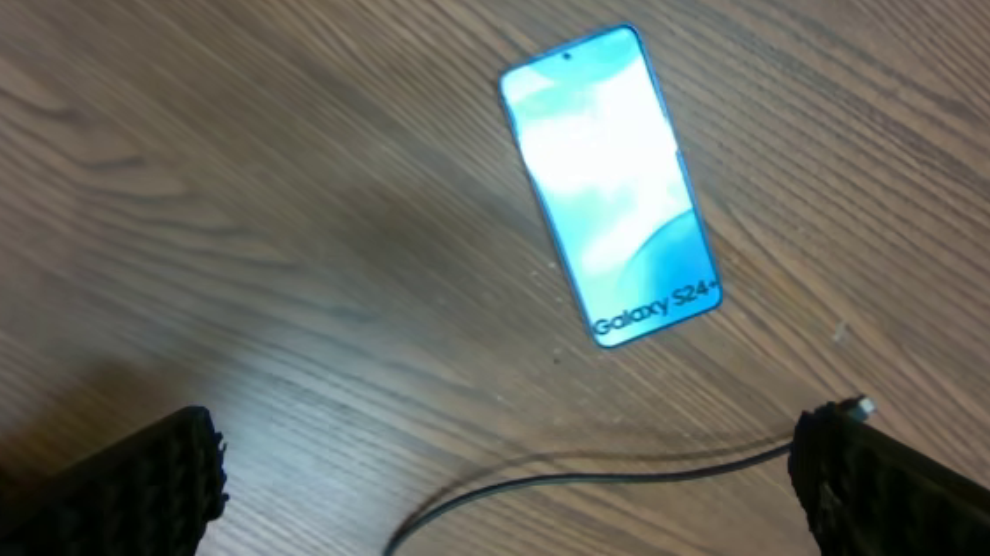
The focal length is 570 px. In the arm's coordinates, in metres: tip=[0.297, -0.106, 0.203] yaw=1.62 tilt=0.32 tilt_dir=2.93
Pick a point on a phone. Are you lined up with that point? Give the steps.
Phone: at (581, 95)
Going straight down, the gripper lands at: (463, 243)
Offset right in the picture ≈ 0.058 m
Offset up in the picture ≈ 0.076 m
Picture right, in the arm's axes = (cos(yaw), sin(yaw)) = (cos(1.62), sin(1.62)) = (-0.049, 0.999)
Picture up, in the arm's axes = (-sin(yaw), cos(yaw)) = (-0.999, -0.049)
Move = offset right × picture right + offset up × picture up = 0.058 × (-0.049, 0.999) + 0.076 × (-0.999, -0.049) = (-0.079, 0.054) m
Target = tip + move = (0.297, -0.106) + (-0.079, 0.054) = (0.218, -0.052) m
Length of the move = √((-0.079)² + 0.054²) = 0.096 m
Lined up (within 0.02 m)? 0.096 ≥ 0.02, so no
